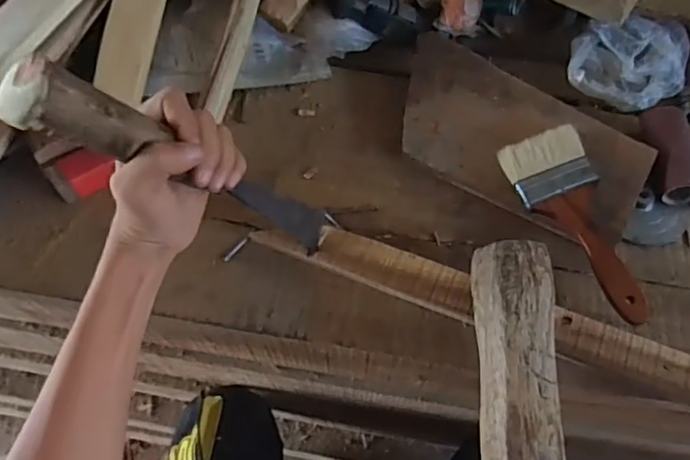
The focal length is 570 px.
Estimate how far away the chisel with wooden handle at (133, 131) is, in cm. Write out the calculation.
Opposite edges: (1, 82), (330, 221)
Real span ≈ 23.7 cm
Apparent span = √((330 - 1)² + (221 - 82)²) = 357 px
Depth = focal length · real span / apparent span = 570 · 23.7 / 357 = 37.8 cm
